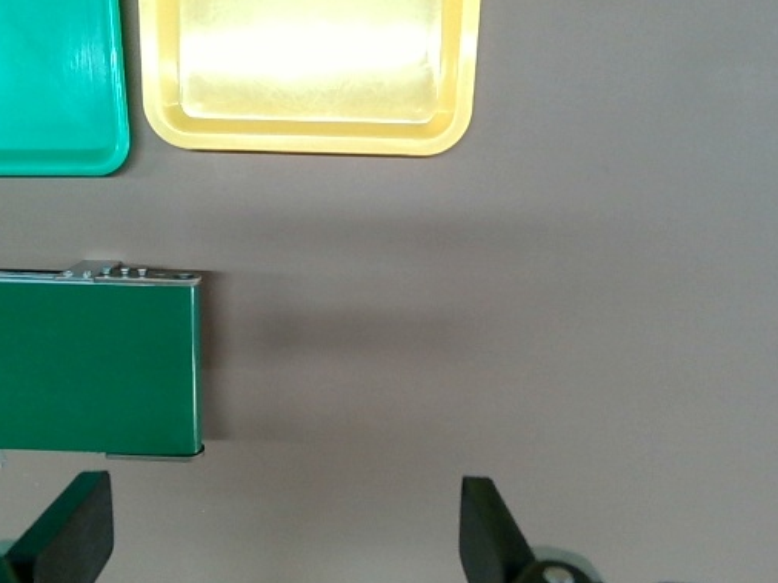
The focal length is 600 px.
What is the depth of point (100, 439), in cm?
50.0
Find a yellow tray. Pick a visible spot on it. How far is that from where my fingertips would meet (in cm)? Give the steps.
Where the fingertips would meet: at (292, 490), depth ≈ 16.4 cm
Yellow tray: at (314, 26), depth ≈ 48.6 cm
Ahead = object depth - fingertip depth = 48.6 - 16.4 = 32.2 cm
Right of the fingertips ≈ -0.3 cm
Down from the fingertips ≈ -26.1 cm
Total distance = √(ahead² + right² + down²) = √(32.2² + (-0.3)² + (-26.1)²) = 41.5 cm
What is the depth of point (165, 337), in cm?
48.2
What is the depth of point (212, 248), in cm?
53.2
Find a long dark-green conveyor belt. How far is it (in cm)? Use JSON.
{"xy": [13, 365], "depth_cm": 48.5}
